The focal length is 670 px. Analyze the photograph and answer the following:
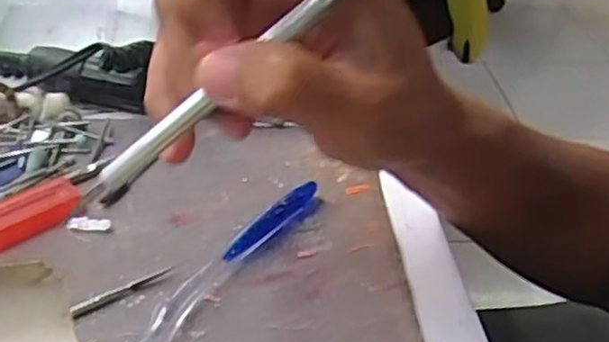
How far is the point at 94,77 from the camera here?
1.247ft

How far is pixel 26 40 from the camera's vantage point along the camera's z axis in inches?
18.03

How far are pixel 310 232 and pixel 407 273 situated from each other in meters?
0.05

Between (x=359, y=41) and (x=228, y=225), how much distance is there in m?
0.14

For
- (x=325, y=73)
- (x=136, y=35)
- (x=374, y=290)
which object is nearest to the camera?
(x=325, y=73)

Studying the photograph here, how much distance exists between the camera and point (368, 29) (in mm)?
212

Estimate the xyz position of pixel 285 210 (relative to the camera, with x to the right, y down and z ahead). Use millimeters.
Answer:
(-10, 19, 319)

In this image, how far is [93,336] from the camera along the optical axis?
0.851 feet

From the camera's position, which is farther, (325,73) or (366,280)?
(366,280)

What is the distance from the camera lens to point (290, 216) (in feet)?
1.07

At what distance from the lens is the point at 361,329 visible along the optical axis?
0.926 ft

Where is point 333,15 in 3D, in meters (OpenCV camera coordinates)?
(0.008, -0.046, 0.205)

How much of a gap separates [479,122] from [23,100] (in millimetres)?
242

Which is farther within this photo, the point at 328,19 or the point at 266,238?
the point at 266,238

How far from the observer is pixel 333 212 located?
33.6 cm

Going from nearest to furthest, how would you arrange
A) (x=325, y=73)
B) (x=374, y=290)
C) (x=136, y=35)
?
(x=325, y=73) < (x=374, y=290) < (x=136, y=35)

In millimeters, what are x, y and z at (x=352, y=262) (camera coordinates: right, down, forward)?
(22, 42, 310)

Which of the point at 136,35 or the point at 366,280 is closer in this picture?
the point at 366,280

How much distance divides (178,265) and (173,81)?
0.11 metres

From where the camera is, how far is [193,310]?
10.82 inches

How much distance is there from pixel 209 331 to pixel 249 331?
0.65 inches

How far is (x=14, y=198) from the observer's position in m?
0.31

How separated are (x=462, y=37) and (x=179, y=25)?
120.7cm
